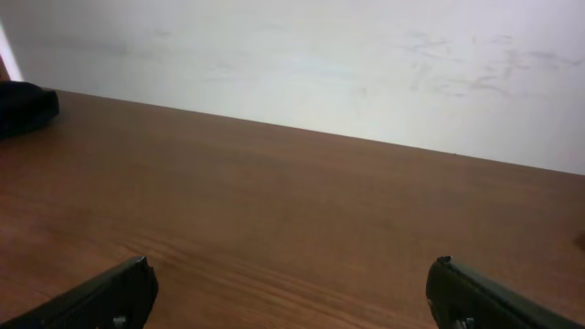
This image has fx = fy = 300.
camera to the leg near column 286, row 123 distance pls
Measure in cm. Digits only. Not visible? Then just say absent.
absent
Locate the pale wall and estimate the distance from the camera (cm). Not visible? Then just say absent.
column 292, row 64, 59.8 cm
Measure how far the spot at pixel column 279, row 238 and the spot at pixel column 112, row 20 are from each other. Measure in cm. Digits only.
66.0
